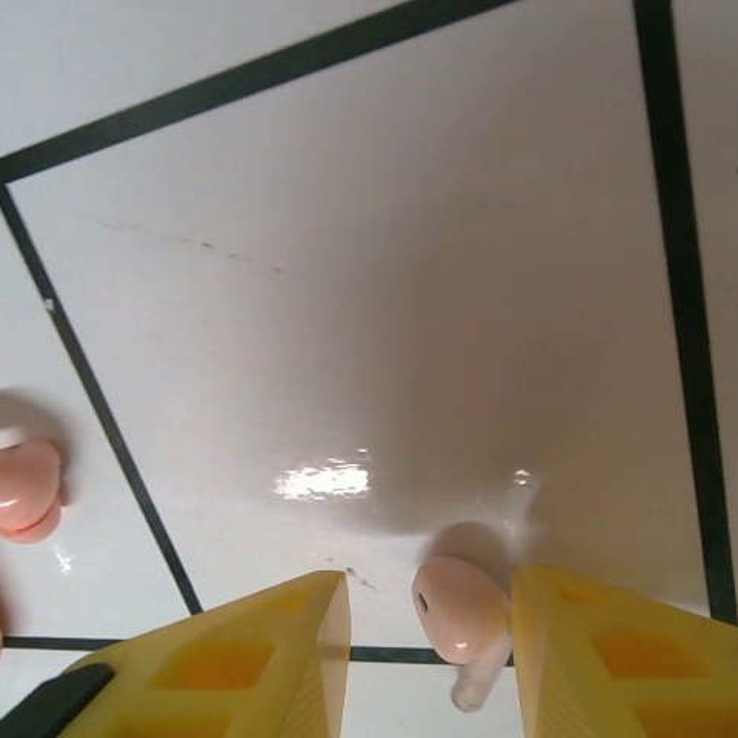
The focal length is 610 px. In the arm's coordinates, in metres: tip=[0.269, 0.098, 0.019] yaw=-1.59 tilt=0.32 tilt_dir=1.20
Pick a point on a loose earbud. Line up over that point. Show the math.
Loose earbud: pixel (462, 605)
Where the gripper would land: (437, 576)
Offset right in the image ≈ 0.004 m
Offset up in the image ≈ -0.003 m
Image right, in the arm's axes = (cos(yaw), sin(yaw)) = (cos(-1.59), sin(-1.59)) = (-0.019, -1.000)
Image up, in the arm's axes = (-sin(yaw), cos(yaw)) = (1.000, -0.019)
Move = offset right × image right + offset up × image up = 0.004 × (-0.019, -1.000) + (-0.003) × (1.000, -0.019) = (-0.003, -0.004) m
Goal = tip + move = (0.269, 0.098) + (-0.003, -0.004) = (0.266, 0.094) m
Distance to move = √((-0.003)² + (-0.004)²) = 0.005 m
Lined up before the move (within 0.02 m)? 0.005 < 0.02, so yes
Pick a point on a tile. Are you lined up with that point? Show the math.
Tile: pixel (385, 231)
Where the gripper would land: (437, 576)
Offset right in the image ≈ -0.007 m
Offset up in the image ≈ 0.055 m
Image right, in the arm's axes = (cos(yaw), sin(yaw)) = (cos(-1.59), sin(-1.59)) = (-0.019, -1.000)
Image up, in the arm's axes = (-sin(yaw), cos(yaw)) = (1.000, -0.019)
Move = offset right × image right + offset up × image up = -0.007 × (-0.019, -1.000) + 0.055 × (1.000, -0.019) = (0.055, 0.006) m
Goal = tip + move = (0.269, 0.098) + (0.055, 0.006) = (0.324, 0.104) m
Distance to move = √(0.055² + 0.006²) = 0.055 m
Lined up (within 0.02 m)? 0.055 ≥ 0.02, so no
